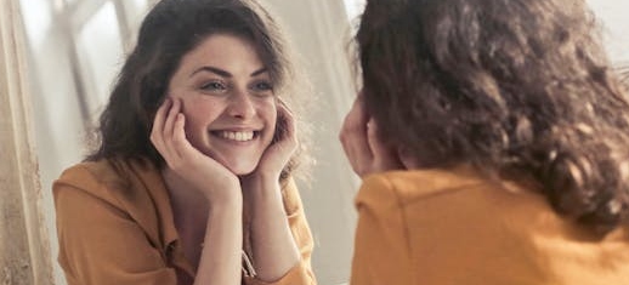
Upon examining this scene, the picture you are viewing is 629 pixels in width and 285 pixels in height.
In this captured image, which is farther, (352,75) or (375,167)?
(352,75)

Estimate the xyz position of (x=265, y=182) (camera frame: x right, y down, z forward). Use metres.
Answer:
(-0.06, 0.05, 1.33)

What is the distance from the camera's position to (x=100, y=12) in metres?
1.28

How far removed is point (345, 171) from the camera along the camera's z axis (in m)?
1.38

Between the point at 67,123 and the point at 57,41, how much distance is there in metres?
0.10

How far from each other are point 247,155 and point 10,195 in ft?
0.98

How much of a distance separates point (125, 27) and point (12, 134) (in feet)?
0.64

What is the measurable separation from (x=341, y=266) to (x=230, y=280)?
170mm

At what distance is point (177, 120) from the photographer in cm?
128

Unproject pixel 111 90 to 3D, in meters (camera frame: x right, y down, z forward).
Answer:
(-0.26, -0.07, 1.28)

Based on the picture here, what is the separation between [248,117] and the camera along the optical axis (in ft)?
4.32

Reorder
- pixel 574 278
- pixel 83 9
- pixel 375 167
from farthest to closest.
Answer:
pixel 83 9
pixel 375 167
pixel 574 278

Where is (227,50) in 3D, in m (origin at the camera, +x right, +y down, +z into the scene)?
(-0.11, -0.12, 1.32)

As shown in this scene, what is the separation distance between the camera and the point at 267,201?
133cm

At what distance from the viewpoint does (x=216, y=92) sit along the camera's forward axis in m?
1.31

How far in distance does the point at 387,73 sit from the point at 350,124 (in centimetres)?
13

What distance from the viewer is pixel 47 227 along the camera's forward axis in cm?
125

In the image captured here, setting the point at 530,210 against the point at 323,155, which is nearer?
the point at 530,210

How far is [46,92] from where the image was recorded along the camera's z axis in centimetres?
127

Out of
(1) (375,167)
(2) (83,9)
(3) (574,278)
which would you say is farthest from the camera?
(2) (83,9)

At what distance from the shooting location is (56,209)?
4.13 ft

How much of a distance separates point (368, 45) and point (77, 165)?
0.44 metres

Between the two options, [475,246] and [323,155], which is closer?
[475,246]
